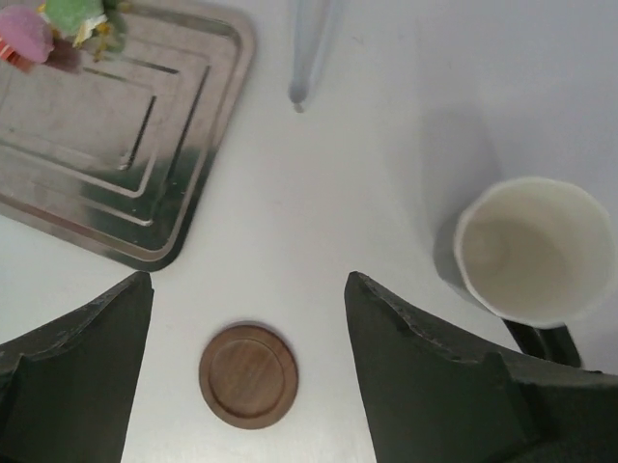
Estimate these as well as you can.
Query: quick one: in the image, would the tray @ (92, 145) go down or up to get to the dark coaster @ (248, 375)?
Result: Down.
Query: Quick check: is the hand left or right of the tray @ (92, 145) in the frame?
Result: Right.
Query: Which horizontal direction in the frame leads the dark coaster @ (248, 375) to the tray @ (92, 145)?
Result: Left.
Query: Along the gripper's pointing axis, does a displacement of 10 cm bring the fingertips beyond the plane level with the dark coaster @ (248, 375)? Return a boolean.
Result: True
